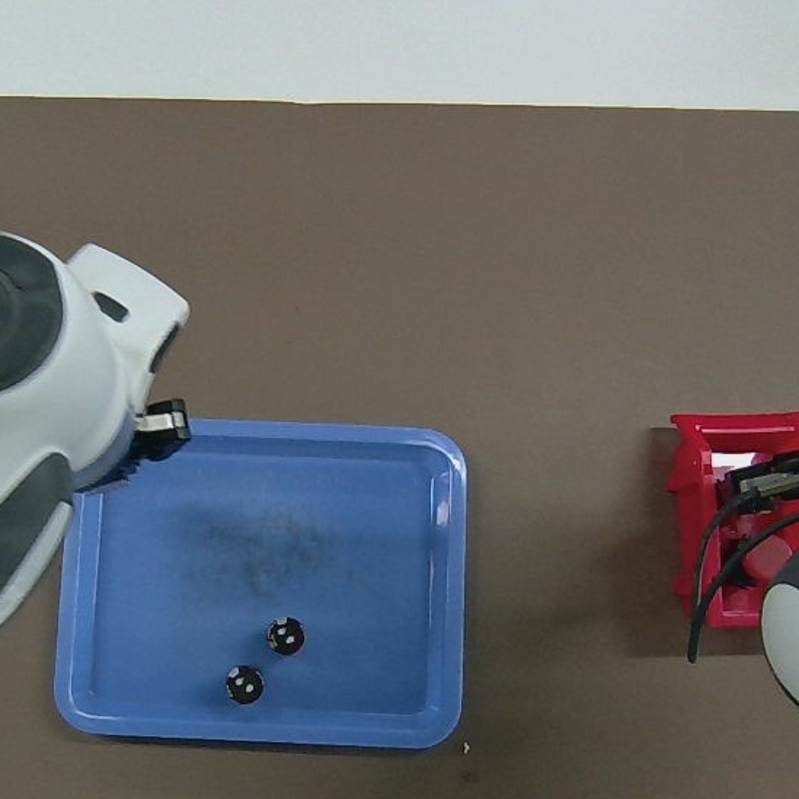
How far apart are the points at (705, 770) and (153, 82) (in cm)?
77.2
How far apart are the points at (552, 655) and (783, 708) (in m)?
0.199
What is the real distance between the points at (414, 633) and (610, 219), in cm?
41.0
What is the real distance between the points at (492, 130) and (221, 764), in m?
0.606
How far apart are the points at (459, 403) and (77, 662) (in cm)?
39.4
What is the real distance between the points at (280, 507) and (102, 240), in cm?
28.8
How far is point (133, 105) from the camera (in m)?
0.894
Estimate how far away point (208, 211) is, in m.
0.889
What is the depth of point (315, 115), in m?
0.894
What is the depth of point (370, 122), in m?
0.891
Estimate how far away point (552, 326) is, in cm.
87.9
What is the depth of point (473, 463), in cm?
85.7
